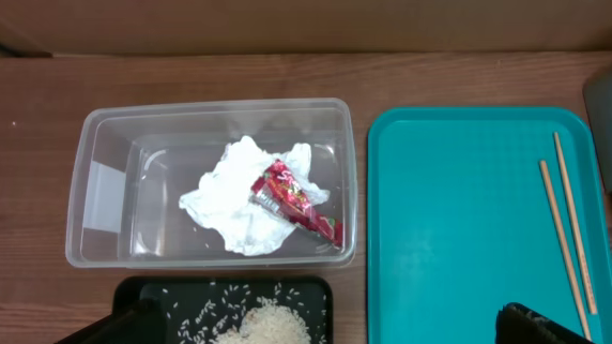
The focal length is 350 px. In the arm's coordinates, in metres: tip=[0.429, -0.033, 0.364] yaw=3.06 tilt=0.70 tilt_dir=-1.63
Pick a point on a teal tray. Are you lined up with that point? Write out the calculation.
Teal tray: at (465, 255)
Going straight down, the gripper lands at: (336, 287)
Gap right in the image ≈ 0.170 m
Gap up in the image ≈ 0.042 m
Image right, in the arm's axes = (cos(yaw), sin(yaw)) = (cos(3.06), sin(3.06)) = (-0.997, 0.082)
Image up, in the arm's axes = (-sin(yaw), cos(yaw)) = (-0.082, -0.997)
Move = gap right × image right + gap up × image up = 0.170 × (-0.997, 0.082) + 0.042 × (-0.082, -0.997) = (-0.173, -0.028) m
Target = tip + move = (0.429, -0.033) + (-0.173, -0.028) = (0.256, -0.061) m
Distance to move = √((-0.173)² + (-0.028)²) = 0.175 m
Lined up (within 0.02 m)? 0.175 ≥ 0.02, so no
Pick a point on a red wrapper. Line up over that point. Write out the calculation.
Red wrapper: at (280, 196)
Going straight down, the gripper lands at: (336, 287)
Gap right in the image ≈ -0.068 m
Gap up in the image ≈ 0.108 m
Image right, in the arm's axes = (cos(yaw), sin(yaw)) = (cos(3.06), sin(3.06)) = (-0.997, 0.082)
Image up, in the arm's axes = (-sin(yaw), cos(yaw)) = (-0.082, -0.997)
Move = gap right × image right + gap up × image up = -0.068 × (-0.997, 0.082) + 0.108 × (-0.082, -0.997) = (0.059, -0.113) m
Target = tip + move = (0.429, -0.033) + (0.059, -0.113) = (0.488, -0.146) m
Distance to move = √(0.059² + (-0.113)²) = 0.127 m
Lined up before the move (within 0.02 m)? 0.127 ≥ 0.02, so no
